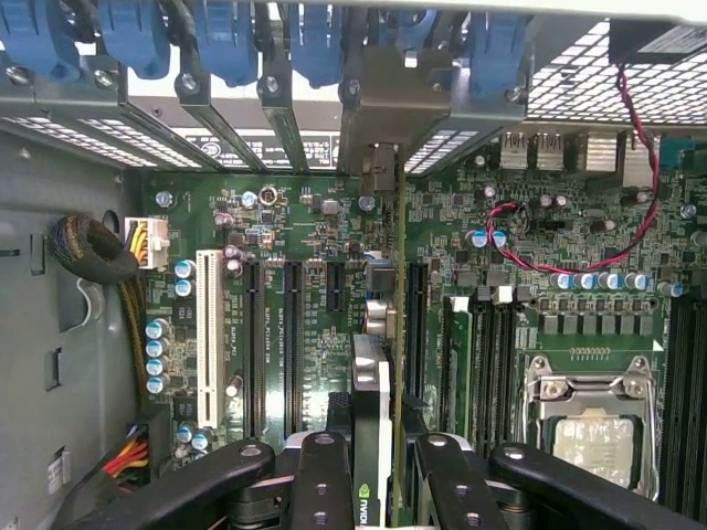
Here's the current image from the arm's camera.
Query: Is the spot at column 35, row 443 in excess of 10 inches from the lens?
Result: No.
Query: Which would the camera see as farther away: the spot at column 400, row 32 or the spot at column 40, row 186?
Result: spot at column 40, row 186
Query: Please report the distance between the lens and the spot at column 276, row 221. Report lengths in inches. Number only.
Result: 8.6
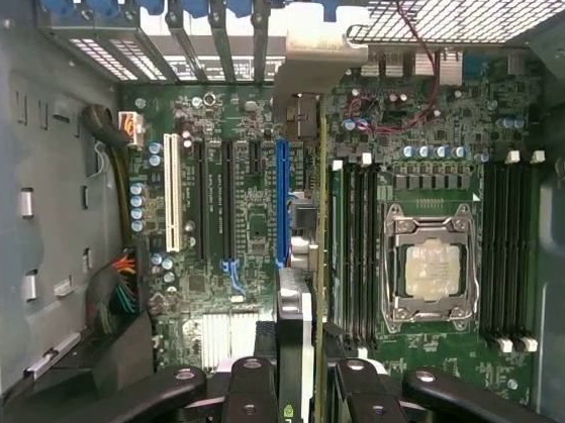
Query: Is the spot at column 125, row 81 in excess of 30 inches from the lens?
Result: No.
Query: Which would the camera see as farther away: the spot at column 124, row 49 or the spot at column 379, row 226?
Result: spot at column 379, row 226
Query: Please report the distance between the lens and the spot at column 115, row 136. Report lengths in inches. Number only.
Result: 9.5
